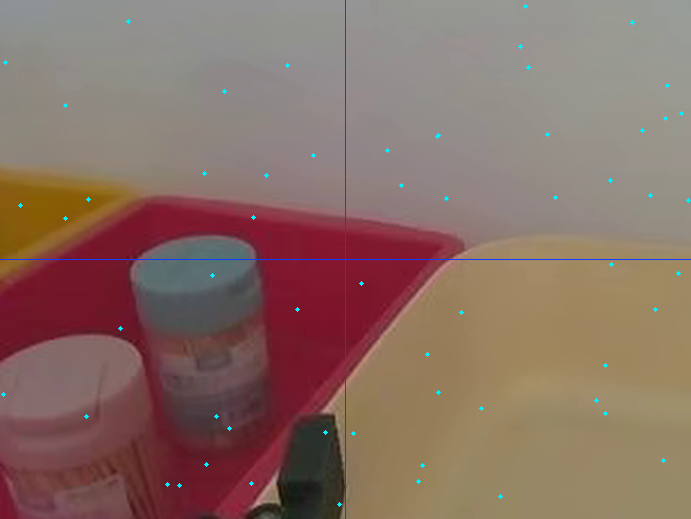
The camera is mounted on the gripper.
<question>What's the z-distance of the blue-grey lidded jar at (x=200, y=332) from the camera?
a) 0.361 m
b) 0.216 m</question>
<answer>a)</answer>
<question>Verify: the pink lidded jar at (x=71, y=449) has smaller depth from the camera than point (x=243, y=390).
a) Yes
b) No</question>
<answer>a)</answer>
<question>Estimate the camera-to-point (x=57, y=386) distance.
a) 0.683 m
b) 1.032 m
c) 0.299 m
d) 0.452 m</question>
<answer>c)</answer>
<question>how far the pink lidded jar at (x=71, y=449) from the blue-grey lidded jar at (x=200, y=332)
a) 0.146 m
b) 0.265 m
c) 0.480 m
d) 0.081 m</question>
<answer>d)</answer>
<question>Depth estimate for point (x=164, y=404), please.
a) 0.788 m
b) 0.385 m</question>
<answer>b)</answer>
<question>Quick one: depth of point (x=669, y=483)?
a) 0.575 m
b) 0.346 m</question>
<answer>b)</answer>
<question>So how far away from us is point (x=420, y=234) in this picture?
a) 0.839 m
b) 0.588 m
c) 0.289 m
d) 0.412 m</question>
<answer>d)</answer>
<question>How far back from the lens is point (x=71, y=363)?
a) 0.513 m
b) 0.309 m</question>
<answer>b)</answer>
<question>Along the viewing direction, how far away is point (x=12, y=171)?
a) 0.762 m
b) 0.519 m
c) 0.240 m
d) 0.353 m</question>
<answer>b)</answer>
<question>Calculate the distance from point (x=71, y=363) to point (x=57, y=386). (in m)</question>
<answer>0.012 m</answer>
